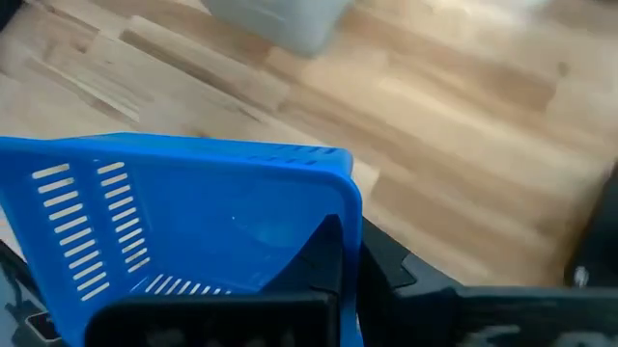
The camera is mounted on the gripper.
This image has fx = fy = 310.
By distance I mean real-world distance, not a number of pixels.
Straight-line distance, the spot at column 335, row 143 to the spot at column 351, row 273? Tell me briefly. 276 mm
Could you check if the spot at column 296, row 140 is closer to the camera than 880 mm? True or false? True
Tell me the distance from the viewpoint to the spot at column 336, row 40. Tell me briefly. Around 381 mm.
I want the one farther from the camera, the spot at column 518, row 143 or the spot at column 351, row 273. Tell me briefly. The farther one is the spot at column 518, row 143.
